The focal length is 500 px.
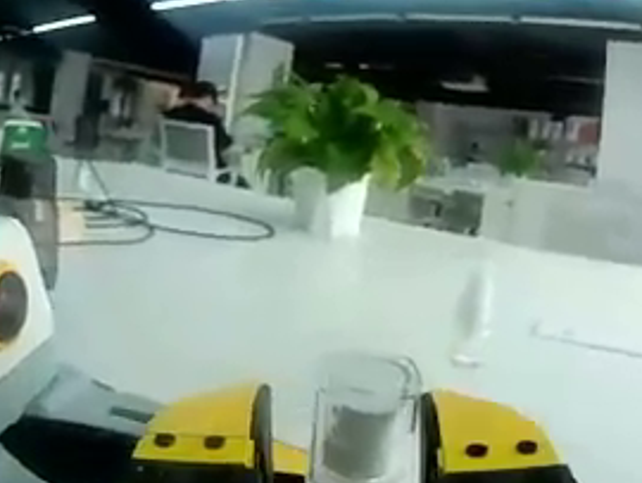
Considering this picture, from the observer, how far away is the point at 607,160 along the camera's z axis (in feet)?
14.86

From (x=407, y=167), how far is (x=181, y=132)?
293.8 cm

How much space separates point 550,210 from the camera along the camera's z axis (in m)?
1.26

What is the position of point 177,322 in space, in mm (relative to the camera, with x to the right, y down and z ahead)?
(-137, 80, 468)

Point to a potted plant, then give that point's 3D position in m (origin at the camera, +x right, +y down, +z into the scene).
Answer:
(336, 136), at (0.028, -0.191, 0.914)

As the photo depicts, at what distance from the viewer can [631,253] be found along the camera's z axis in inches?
43.76

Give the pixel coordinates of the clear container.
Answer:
[476,308]

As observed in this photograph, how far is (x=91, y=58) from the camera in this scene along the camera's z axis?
5.05 meters

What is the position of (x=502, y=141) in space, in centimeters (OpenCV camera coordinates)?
(192.5, -102.4, 502.9)

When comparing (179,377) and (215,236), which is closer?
(179,377)

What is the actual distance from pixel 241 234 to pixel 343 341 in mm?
487

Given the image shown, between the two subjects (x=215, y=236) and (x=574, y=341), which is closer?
(x=574, y=341)

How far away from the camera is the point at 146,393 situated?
1.073ft

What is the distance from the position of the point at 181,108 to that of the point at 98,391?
13.287 feet

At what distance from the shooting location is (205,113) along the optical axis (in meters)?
3.87

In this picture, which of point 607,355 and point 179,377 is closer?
point 179,377

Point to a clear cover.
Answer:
(360, 422)

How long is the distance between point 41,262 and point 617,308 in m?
0.75

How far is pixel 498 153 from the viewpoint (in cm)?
506.6

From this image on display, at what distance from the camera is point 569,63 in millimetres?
4750
